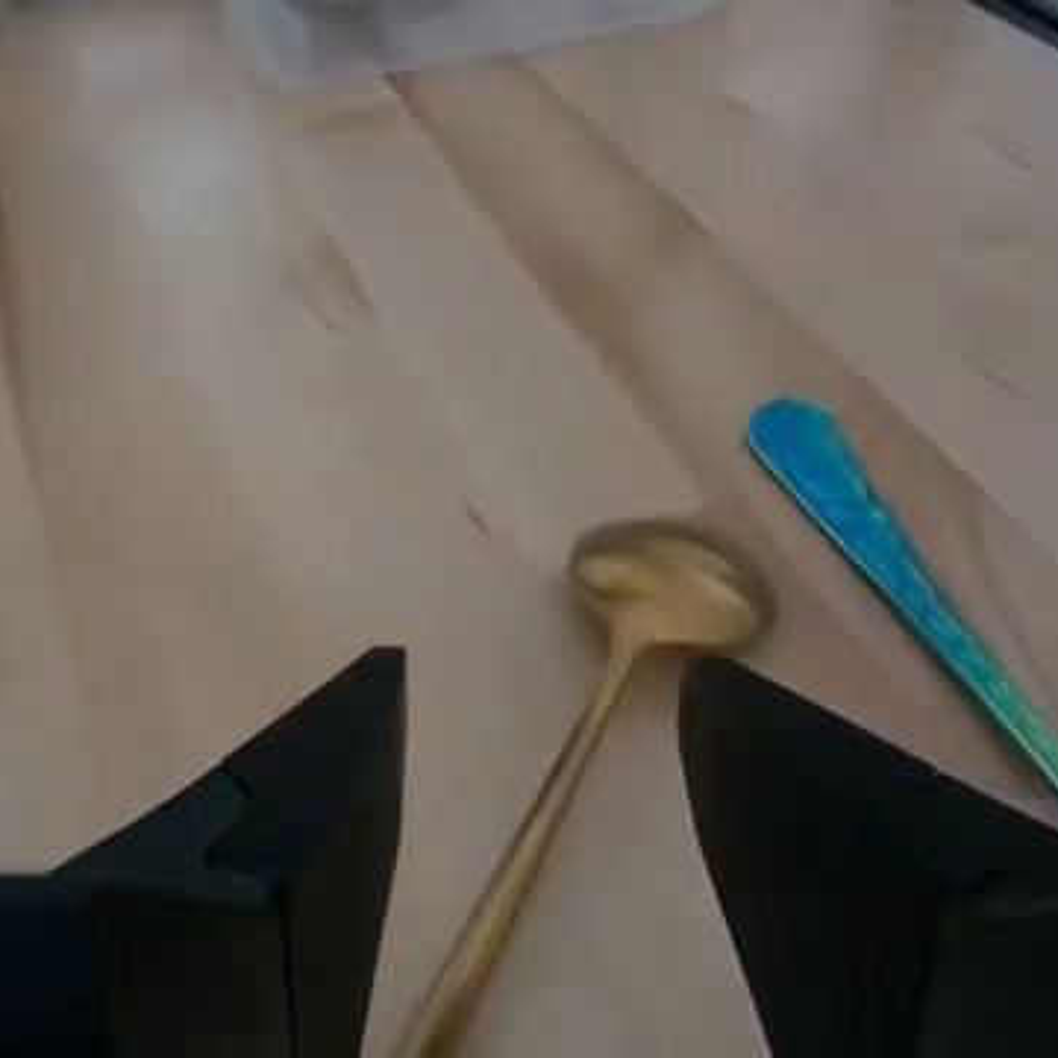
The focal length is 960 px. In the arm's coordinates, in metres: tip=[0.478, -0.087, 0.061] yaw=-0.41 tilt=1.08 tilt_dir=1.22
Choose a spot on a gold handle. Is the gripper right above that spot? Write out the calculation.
Gold handle: at (456, 985)
Spot straight below the gripper: (576, 905)
Gap right in the picture ≈ -0.020 m
Gap up in the picture ≈ -0.012 m
Picture right, in the arm's axes = (cos(yaw), sin(yaw)) = (cos(-0.41), sin(-0.41)) = (0.917, -0.399)
Picture up, in the arm's axes = (-sin(yaw), cos(yaw)) = (0.399, 0.917)
Move = gap right × picture right + gap up × picture up = -0.020 × (0.917, -0.399) + (-0.012) × (0.399, 0.917) = (-0.023, -0.003) m
Target = tip + move = (0.478, -0.087) + (-0.023, -0.003) = (0.455, -0.090) m
Distance to move = √((-0.023)² + (-0.003)²) = 0.023 m
Lined up (within 0.02 m)? 0.023 ≥ 0.02, so no
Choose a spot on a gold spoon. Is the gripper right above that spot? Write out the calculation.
Gold spoon: at (674, 586)
Spot straight below the gripper: (576, 905)
Gap right in the picture ≈ 0.024 m
Gap up in the picture ≈ 0.058 m
Picture right, in the arm's axes = (cos(yaw), sin(yaw)) = (cos(-0.41), sin(-0.41)) = (0.917, -0.399)
Picture up, in the arm's axes = (-sin(yaw), cos(yaw)) = (0.399, 0.917)
Move = gap right × picture right + gap up × picture up = 0.024 × (0.917, -0.399) + 0.058 × (0.399, 0.917) = (0.045, 0.044) m
Target = tip + move = (0.478, -0.087) + (0.045, 0.044) = (0.523, -0.043) m
Distance to move = √(0.045² + 0.044²) = 0.063 m
Lined up (within 0.02 m)? 0.063 ≥ 0.02, so no
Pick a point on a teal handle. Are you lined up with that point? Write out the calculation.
Teal handle: at (797, 439)
Spot straight below the gripper: (576, 905)
Gap right in the picture ≈ 0.056 m
Gap up in the picture ≈ 0.097 m
Picture right, in the arm's axes = (cos(yaw), sin(yaw)) = (cos(-0.41), sin(-0.41)) = (0.917, -0.399)
Picture up, in the arm's axes = (-sin(yaw), cos(yaw)) = (0.399, 0.917)
Move = gap right × picture right + gap up × picture up = 0.056 × (0.917, -0.399) + 0.097 × (0.399, 0.917) = (0.090, 0.067) m
Target = tip + move = (0.478, -0.087) + (0.090, 0.067) = (0.568, -0.020) m
Distance to move = √(0.090² + 0.067²) = 0.112 m
Lined up (within 0.02 m)? 0.112 ≥ 0.02, so no
